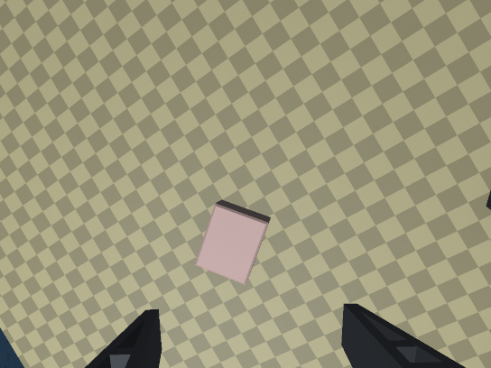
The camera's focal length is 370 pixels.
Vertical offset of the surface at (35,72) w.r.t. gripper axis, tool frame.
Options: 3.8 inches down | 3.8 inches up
3.8 inches up
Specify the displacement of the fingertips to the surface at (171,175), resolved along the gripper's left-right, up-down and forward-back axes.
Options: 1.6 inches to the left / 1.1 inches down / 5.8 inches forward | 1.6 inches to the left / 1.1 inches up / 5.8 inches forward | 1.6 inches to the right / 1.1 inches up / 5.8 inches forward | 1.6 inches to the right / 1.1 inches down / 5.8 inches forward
1.6 inches to the left / 1.1 inches up / 5.8 inches forward
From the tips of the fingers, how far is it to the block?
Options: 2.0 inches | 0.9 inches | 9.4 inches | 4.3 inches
4.3 inches
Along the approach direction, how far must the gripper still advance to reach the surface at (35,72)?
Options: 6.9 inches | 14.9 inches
6.9 inches
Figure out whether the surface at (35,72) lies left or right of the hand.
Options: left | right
left
